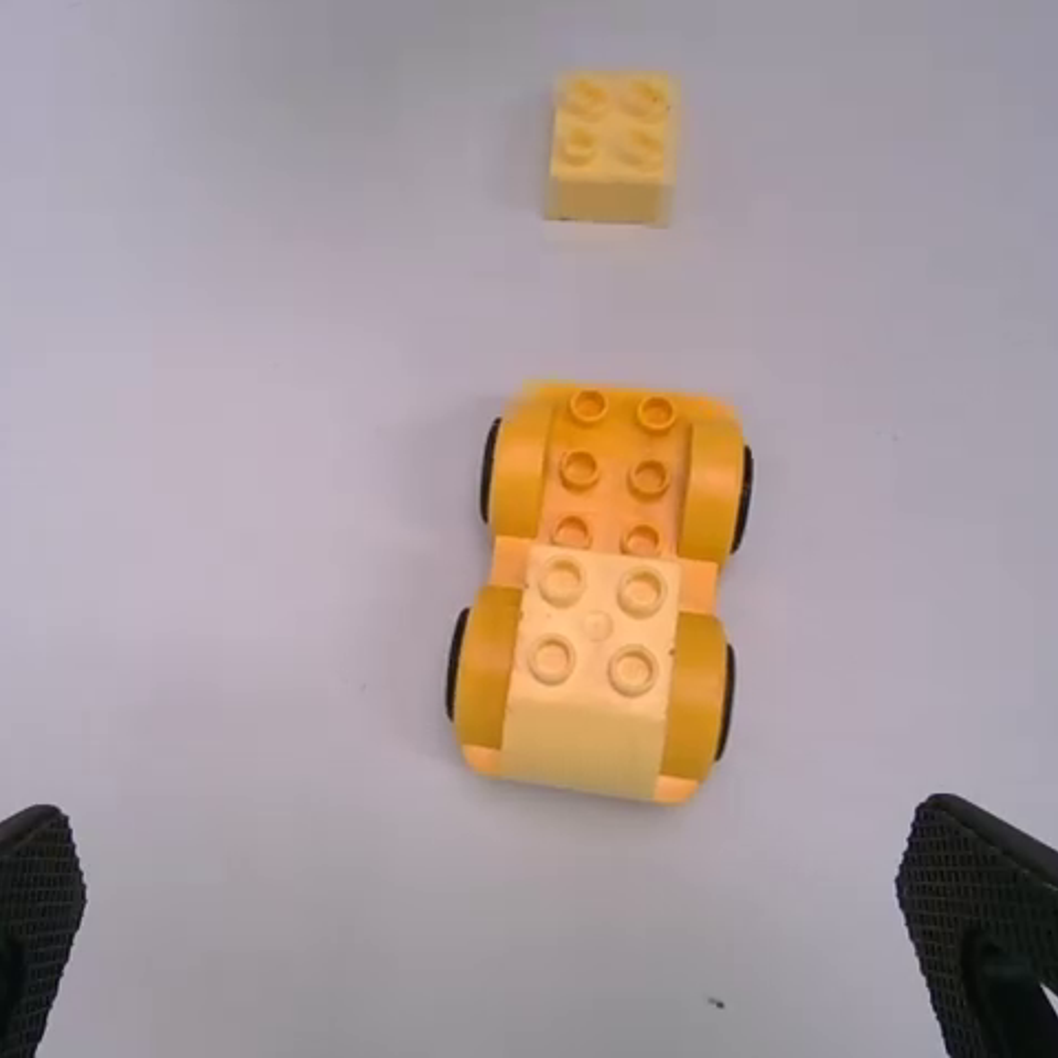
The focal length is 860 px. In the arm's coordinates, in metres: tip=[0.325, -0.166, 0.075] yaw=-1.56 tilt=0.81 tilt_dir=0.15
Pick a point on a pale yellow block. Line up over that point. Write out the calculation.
Pale yellow block: at (594, 651)
Going straight down, the gripper lands at: (562, 847)
Gap right in the picture ≈ 0.010 m
Gap up in the picture ≈ 0.037 m
Picture right, in the arm's axes = (cos(yaw), sin(yaw)) = (cos(-1.56), sin(-1.56)) = (0.011, -1.000)
Picture up, in the arm's axes = (-sin(yaw), cos(yaw)) = (1.000, 0.011)
Move = gap right × picture right + gap up × picture up = 0.010 × (0.011, -1.000) + 0.037 × (1.000, 0.011) = (0.037, -0.010) m
Goal = tip + move = (0.325, -0.166) + (0.037, -0.010) = (0.362, -0.176) m
Length of the move = √(0.037² + (-0.010)²) = 0.038 m
Lined up before the move (within 0.02 m)? 0.038 ≥ 0.02, so no
